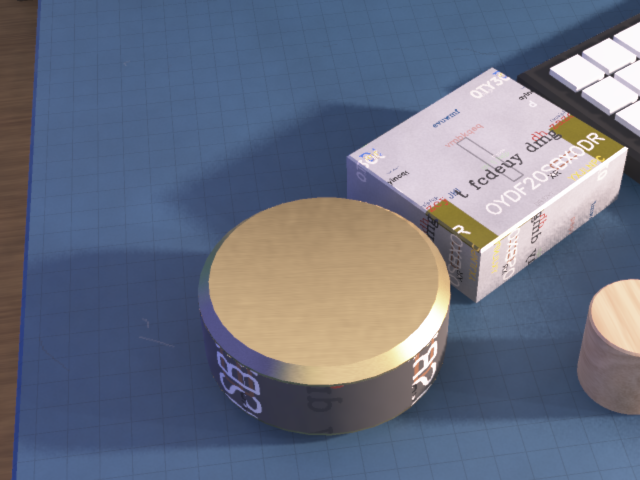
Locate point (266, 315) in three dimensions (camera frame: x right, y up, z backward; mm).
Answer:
(-17, -25, -386)

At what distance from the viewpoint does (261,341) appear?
1.242 feet

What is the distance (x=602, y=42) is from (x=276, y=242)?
0.635 feet

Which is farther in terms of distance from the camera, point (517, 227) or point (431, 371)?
point (517, 227)

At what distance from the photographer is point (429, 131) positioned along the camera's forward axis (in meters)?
0.46

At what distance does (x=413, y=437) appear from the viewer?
393 mm

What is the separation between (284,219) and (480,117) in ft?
0.32

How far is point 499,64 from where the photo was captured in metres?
0.53

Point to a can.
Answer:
[325, 315]

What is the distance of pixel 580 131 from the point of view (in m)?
0.46

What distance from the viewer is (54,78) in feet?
1.76

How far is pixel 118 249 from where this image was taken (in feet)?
1.50

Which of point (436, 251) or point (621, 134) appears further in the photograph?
point (621, 134)

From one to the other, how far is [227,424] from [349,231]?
78 mm

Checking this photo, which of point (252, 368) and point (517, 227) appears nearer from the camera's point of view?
point (252, 368)

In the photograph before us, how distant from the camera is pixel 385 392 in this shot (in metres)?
0.38

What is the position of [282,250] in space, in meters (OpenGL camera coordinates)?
(-0.013, -0.004, -0.407)

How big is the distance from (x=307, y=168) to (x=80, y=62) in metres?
0.13
